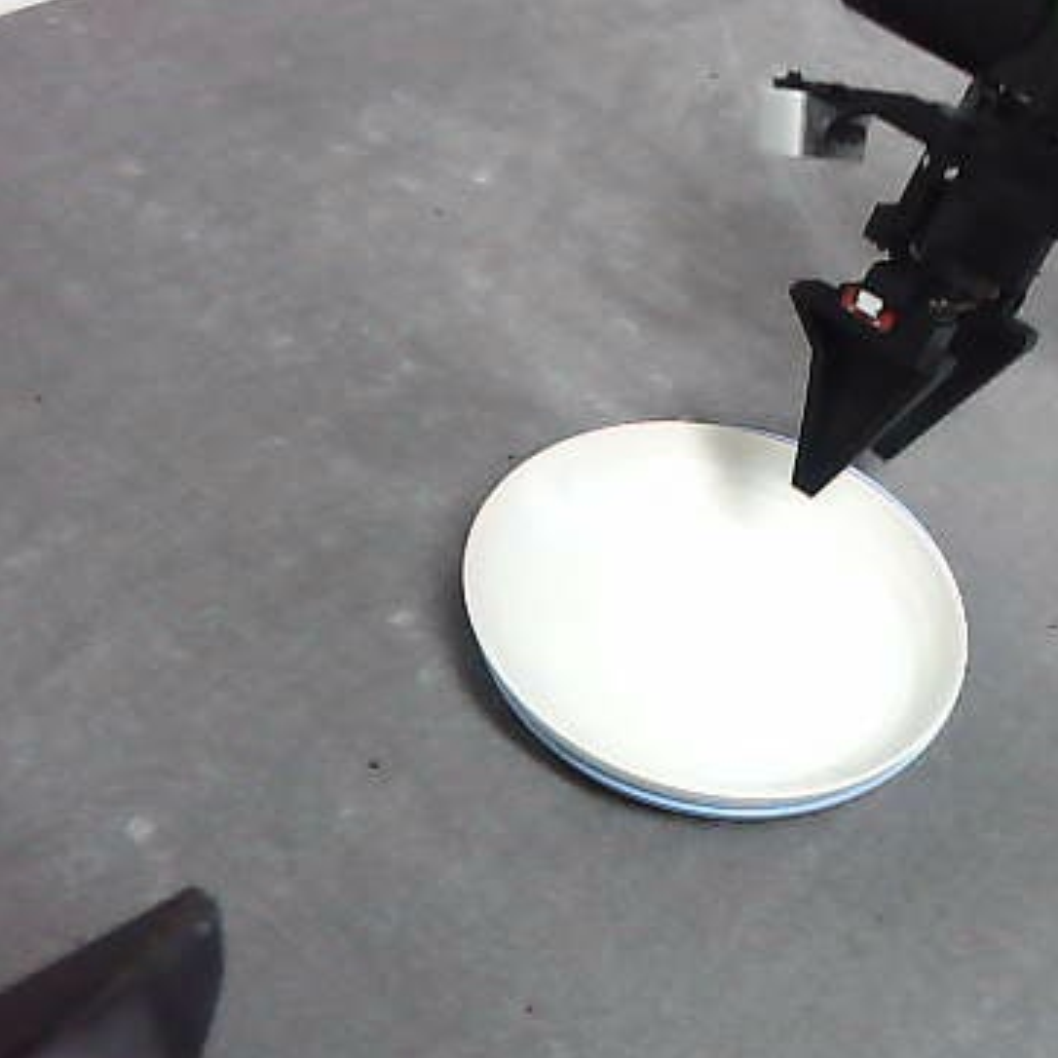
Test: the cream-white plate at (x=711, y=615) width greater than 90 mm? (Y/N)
Y.
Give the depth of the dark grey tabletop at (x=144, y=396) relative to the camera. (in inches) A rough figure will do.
Depth: 23 in.
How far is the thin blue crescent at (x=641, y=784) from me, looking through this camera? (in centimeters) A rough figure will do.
I'd say 49 cm.
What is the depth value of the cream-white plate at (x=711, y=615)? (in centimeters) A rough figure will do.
Around 54 cm.
